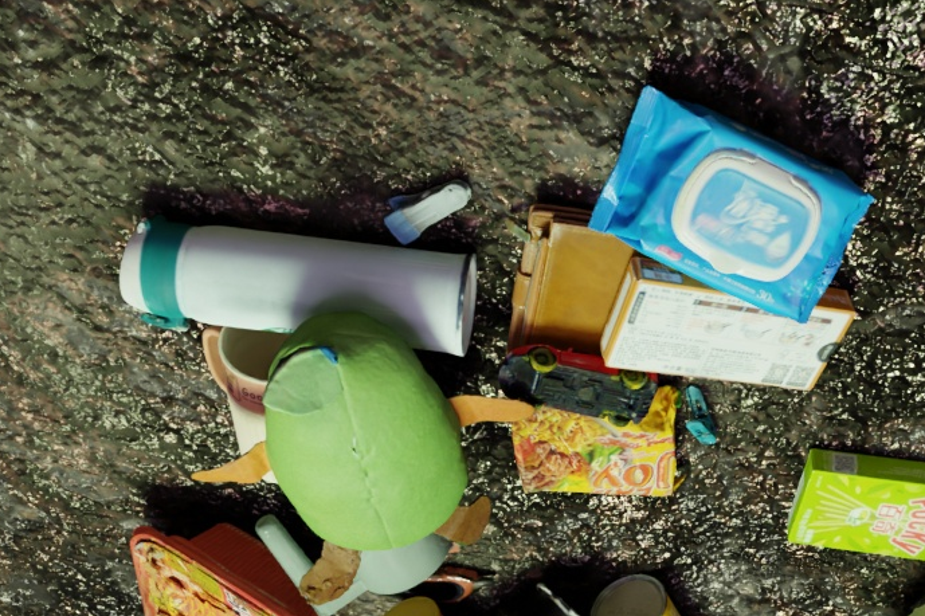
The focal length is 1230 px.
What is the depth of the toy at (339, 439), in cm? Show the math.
Edges: (438, 387), (300, 592)
Real span across the view ≈ 16.5 cm
Apparent span = √((438 − 300)² + (592 − 387)²) = 247 px
Depth = focal length × real span ÷ apparent span = 1230 × 16.5 ÷ 247 = 82.2 cm
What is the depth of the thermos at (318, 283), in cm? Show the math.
Edges: (119, 269), (473, 312)
Real span across the view ≈ 23.3 cm
Apparent span = √((473 − 119)² + (312 − 269)²) = 357 px
Depth = focal length × real span ÷ apparent span = 1230 × 23.3 ÷ 357 = 80.3 cm
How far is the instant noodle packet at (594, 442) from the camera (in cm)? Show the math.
Edges: (511, 440), (675, 440)
Real span across the view ≈ 12.0 cm
Apparent span = 675 − 511 = 164 px
Depth = focal length × real span ÷ apparent span = 1230 × 12.0 ÷ 164 = 90.0 cm
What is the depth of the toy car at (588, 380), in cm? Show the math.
Edges: (500, 365), (652, 400)
Real span across the view ≈ 10.5 cm
Apparent span = √((652 − 500)² + (400 − 365)²) = 156 px
Depth = focal length × real span ÷ apparent span = 1230 × 10.5 ÷ 156 = 82.8 cm
